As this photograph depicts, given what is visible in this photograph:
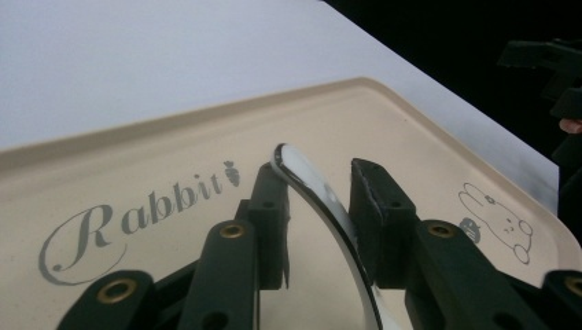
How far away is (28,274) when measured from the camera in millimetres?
108

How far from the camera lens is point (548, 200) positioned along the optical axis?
34.6 centimetres

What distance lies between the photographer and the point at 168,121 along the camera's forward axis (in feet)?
0.586

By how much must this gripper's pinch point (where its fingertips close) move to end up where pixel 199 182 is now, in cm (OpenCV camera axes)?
(-6.1, 0.2, 5.3)

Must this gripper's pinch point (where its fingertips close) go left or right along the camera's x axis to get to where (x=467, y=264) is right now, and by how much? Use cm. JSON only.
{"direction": "right", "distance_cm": 2.6}

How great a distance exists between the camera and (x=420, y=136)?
324 millimetres

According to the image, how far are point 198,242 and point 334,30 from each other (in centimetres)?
42.7

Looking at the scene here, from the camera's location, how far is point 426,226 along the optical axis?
0.073 metres

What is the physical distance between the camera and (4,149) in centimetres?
12.7

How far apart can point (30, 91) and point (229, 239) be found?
0.176 metres

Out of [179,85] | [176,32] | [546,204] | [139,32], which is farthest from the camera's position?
[546,204]

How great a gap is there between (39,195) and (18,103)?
6.6cm

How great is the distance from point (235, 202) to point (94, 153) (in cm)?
7.6

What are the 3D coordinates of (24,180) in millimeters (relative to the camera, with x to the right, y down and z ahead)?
(-117, 7, 130)

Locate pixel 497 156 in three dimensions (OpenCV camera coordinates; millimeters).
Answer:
(264, -12, 378)

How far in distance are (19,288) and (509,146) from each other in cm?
52.3

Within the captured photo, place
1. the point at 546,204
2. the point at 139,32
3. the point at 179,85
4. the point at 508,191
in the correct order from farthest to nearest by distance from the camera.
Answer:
1. the point at 546,204
2. the point at 508,191
3. the point at 139,32
4. the point at 179,85

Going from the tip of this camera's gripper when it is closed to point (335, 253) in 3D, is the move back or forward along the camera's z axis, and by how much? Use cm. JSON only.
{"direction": "forward", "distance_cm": 5.7}

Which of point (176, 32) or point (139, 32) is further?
point (176, 32)

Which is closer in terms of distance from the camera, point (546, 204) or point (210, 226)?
point (210, 226)

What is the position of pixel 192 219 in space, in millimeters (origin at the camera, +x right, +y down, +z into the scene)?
(-49, 27, 149)

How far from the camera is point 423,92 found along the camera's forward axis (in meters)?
0.435

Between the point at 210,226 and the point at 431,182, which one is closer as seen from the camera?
the point at 210,226

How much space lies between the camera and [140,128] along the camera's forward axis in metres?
0.167

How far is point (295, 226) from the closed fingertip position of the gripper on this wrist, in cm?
6.5

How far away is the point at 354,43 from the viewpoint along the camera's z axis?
470 millimetres

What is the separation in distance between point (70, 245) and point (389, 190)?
0.125m
